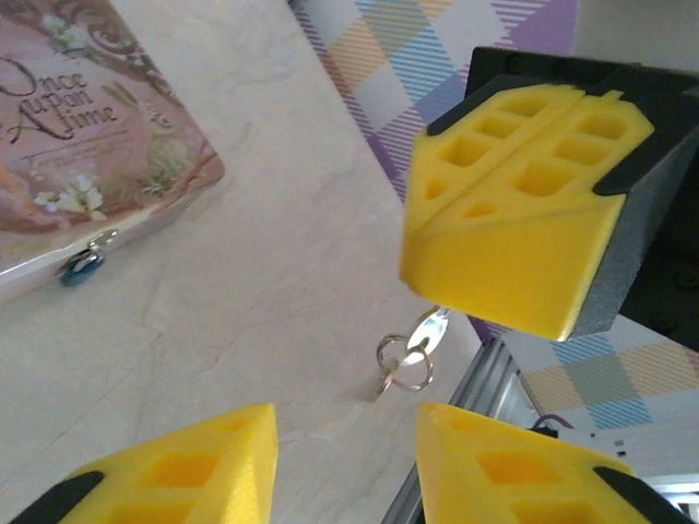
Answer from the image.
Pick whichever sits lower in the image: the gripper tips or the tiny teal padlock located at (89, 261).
The gripper tips are lower in the image.
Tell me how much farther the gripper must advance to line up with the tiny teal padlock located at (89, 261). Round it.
The tiny teal padlock located at (89, 261): 7 inches.
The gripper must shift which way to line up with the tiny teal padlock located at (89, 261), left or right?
Left for the tiny teal padlock located at (89, 261).
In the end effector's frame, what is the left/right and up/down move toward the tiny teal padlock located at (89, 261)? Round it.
The gripper should go 7 inches to the left and 2 inches down.
